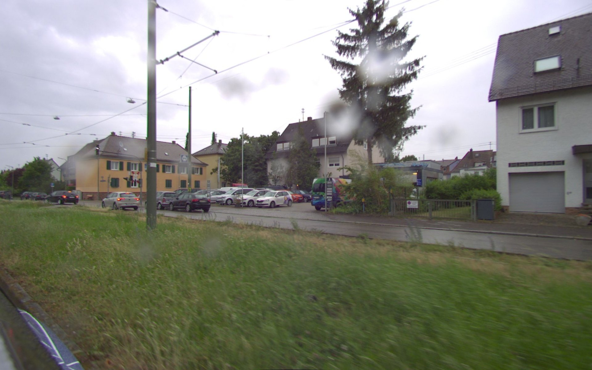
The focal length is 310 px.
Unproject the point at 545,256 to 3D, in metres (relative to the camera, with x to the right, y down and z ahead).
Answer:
(13.02, 3.63, 15.75)

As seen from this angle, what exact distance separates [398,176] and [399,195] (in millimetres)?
1862

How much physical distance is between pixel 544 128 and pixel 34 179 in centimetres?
8916

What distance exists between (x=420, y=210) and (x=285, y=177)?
28110 mm

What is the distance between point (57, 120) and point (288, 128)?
34.3m

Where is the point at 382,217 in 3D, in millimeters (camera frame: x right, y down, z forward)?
(5304, 1874, 17846)

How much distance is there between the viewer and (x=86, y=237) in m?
7.32

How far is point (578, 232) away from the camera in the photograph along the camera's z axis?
37.0 ft

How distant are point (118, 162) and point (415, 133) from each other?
47.3 metres

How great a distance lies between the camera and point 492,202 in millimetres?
14785

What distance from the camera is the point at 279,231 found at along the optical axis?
10726 millimetres

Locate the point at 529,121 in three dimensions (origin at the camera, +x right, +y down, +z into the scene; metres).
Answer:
(12.71, -3.26, 16.43)

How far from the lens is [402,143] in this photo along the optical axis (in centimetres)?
2036

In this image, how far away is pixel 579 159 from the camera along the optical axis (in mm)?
14884

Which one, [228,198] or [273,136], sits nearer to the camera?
[228,198]

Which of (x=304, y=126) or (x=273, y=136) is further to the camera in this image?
(x=273, y=136)

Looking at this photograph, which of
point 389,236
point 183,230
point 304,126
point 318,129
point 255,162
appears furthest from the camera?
point 304,126

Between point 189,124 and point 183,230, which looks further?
point 189,124

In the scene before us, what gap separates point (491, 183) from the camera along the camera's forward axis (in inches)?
689

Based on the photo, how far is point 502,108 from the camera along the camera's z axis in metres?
16.9

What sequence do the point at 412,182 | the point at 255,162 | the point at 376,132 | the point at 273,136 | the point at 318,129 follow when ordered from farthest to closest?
the point at 273,136 → the point at 318,129 → the point at 255,162 → the point at 412,182 → the point at 376,132

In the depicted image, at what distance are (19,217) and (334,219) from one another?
562 inches

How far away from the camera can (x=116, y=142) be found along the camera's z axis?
53384 millimetres
